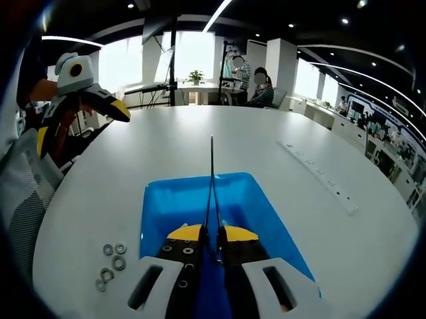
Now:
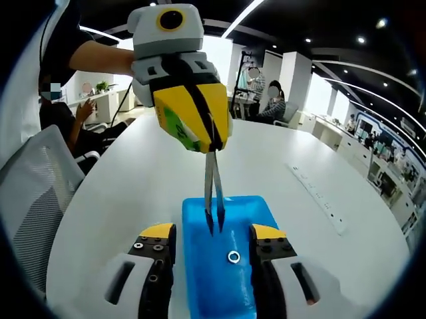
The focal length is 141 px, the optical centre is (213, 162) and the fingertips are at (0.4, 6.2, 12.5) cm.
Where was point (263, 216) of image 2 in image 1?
[253, 196]
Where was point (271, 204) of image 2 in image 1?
[262, 182]
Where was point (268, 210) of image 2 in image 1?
[259, 189]
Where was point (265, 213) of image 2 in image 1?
[256, 193]
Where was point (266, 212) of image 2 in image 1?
[257, 192]
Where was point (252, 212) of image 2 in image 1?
[241, 192]
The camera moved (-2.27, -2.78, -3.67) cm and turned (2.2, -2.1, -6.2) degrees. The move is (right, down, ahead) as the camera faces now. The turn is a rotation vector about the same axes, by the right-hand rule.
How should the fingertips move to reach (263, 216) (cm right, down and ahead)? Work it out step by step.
Same point in image 1: (253, 196)
Lens distortion: small
Without the rotation = (253, 196) rotated by (-2.2, 2.1, 6.2) degrees = (255, 207)
Disparity in y = 207 - 216 = -9 px, too small to triangulate
Estimated depth ~ 19.1 cm
Right of the camera ~ 7.4 cm
Down from the camera ~ 8.1 cm
From the fingertips = (right, down, depth) - fingertips = (7.4, 8.1, 19.1) - (0.4, 6.2, 12.5) = (7.0, 1.9, 6.6) cm
Between the fingers? no
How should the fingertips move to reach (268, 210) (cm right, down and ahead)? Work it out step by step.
Same point in image 1: (259, 189)
Lens distortion: too large to triangulate
Estimated depth ~ 18.4 cm
Right of the camera ~ 7.9 cm
Down from the camera ~ 6.9 cm
From the fingertips = (right, down, depth) - fingertips = (7.9, 6.9, 18.4) - (0.4, 6.2, 12.5) = (7.5, 0.7, 5.9) cm
Between the fingers? no
